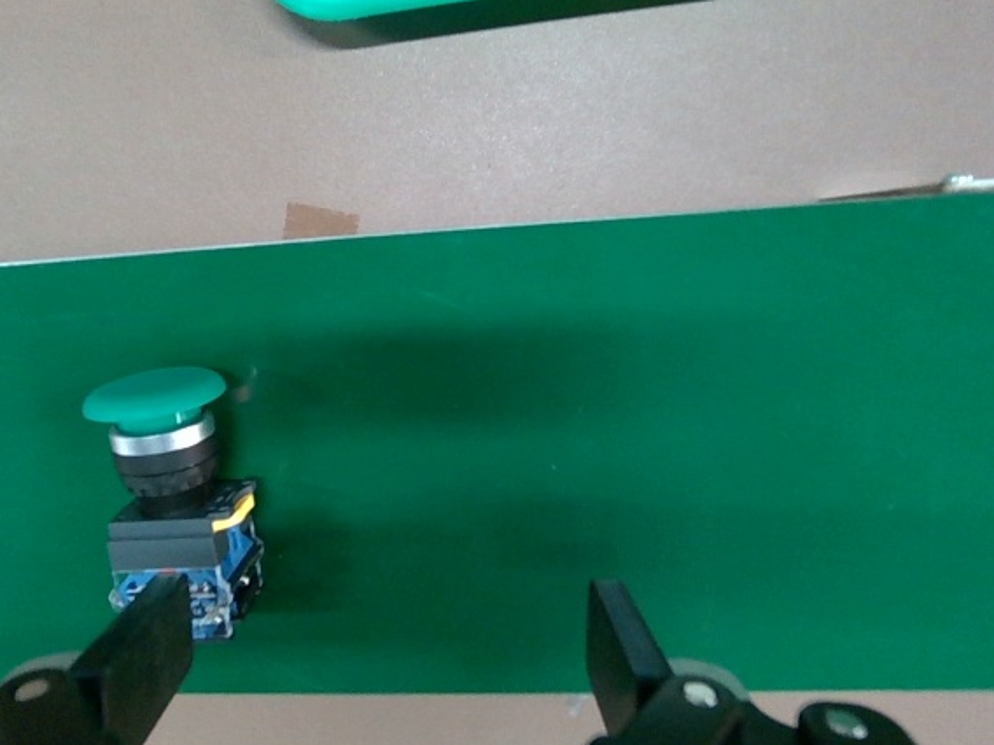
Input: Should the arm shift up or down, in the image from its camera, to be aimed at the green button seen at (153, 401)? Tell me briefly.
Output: Up.
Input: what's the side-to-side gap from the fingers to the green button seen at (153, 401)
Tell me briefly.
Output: About 7.0 cm left.
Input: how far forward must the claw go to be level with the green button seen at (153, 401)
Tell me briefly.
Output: About 3.3 cm along the axis.
